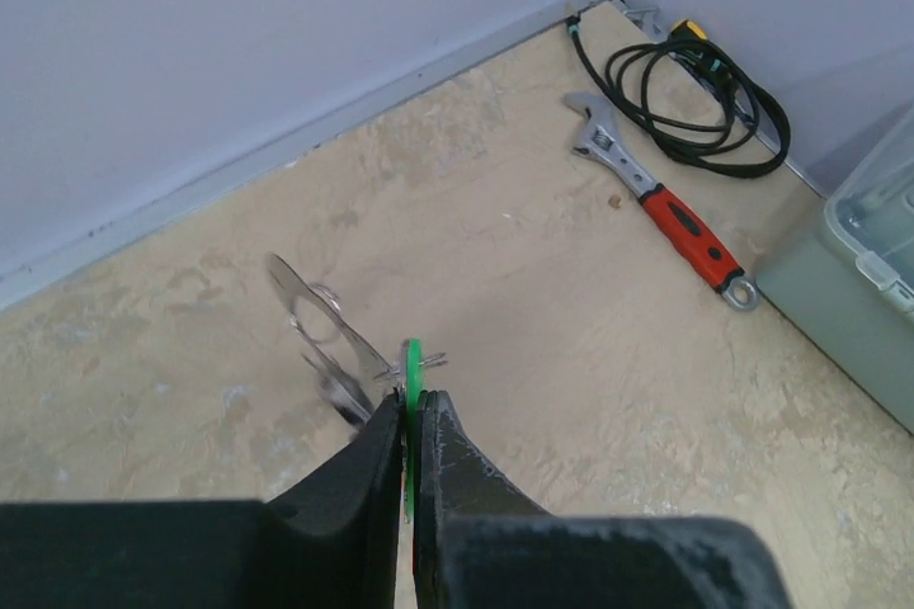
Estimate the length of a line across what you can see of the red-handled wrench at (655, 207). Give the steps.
Physical size ≈ 25.4 cm
Endpoints: (566, 95), (737, 310)
Apparent size = √((737 − 566)² + (310 − 95)²) = 275 px
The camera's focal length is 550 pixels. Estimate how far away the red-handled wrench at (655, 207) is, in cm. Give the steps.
Distance from the camera = focal length × physical size / apparent size = 550 × 25.4 / 275 = 50.8 cm
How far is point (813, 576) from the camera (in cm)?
39.4
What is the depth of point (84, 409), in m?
0.357
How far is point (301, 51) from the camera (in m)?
0.420
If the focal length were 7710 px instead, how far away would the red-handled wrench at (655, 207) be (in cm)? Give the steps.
Distance from the camera = focal length × physical size / apparent size = 7710 × 25.4 / 275 = 712.1 cm
